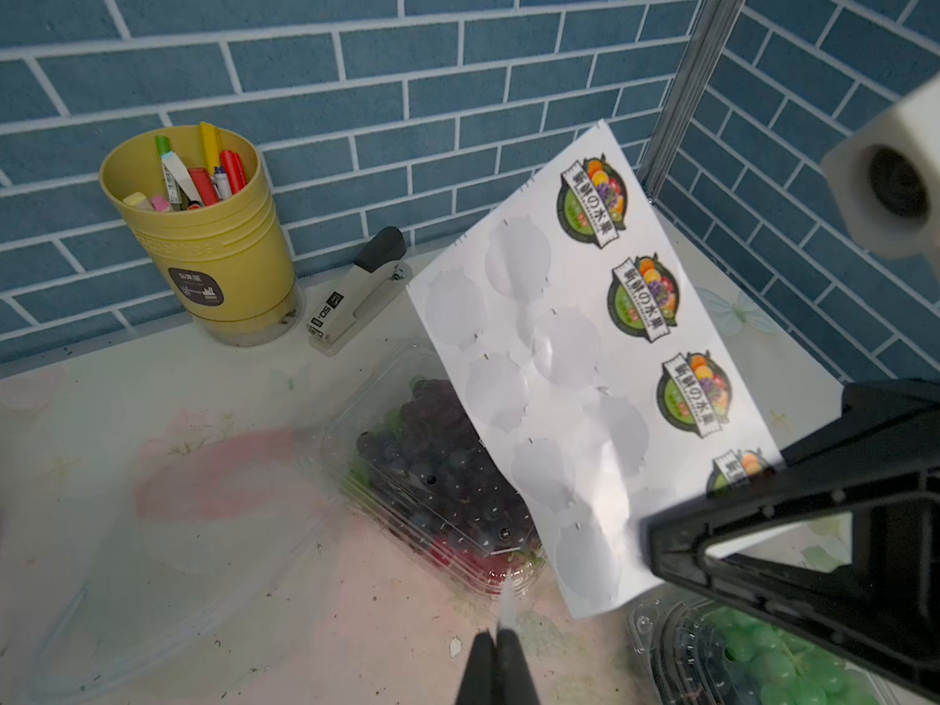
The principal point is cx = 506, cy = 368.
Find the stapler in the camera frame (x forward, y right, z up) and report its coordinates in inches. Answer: [17.5, -5.7, 4.2]
